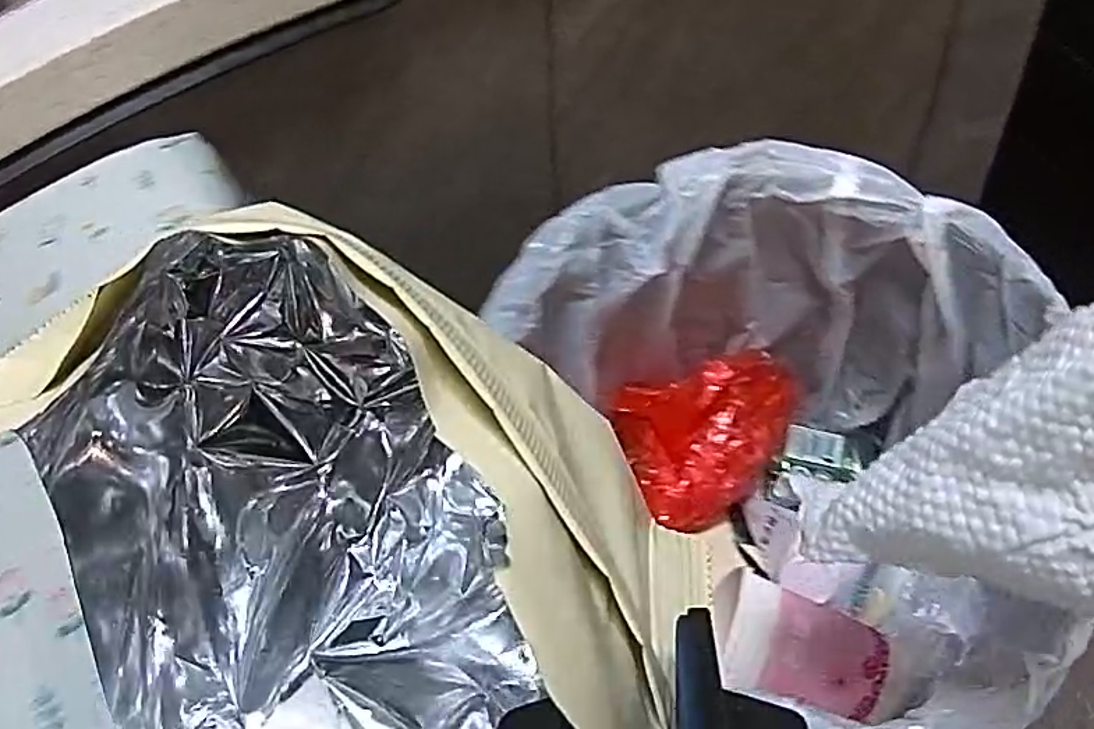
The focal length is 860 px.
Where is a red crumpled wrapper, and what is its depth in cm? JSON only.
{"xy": [704, 432], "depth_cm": 39.3}
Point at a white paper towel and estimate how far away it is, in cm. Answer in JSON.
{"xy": [1066, 467], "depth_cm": 16.3}
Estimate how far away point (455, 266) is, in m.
0.661
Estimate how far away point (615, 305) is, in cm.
35.3
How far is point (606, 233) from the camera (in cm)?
33.8
